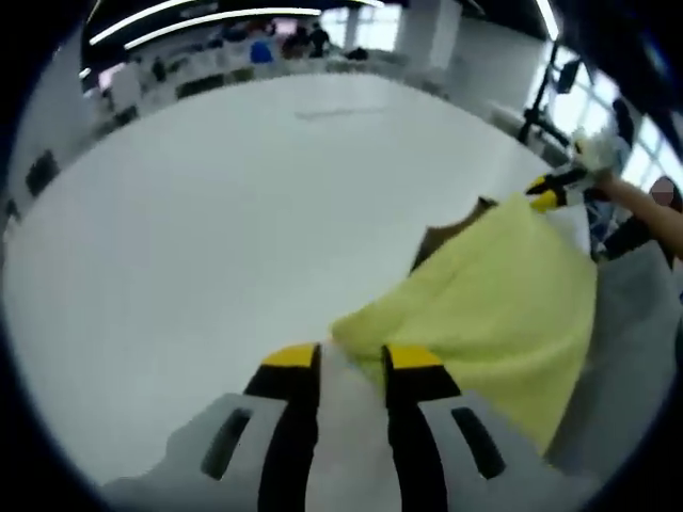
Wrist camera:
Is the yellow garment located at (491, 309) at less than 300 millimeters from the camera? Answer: yep
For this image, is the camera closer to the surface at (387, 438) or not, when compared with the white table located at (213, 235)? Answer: yep
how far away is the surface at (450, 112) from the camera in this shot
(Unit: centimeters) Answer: 62
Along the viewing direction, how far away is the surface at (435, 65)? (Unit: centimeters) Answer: 284
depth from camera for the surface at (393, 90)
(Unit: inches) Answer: 28
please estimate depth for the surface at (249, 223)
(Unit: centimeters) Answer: 19
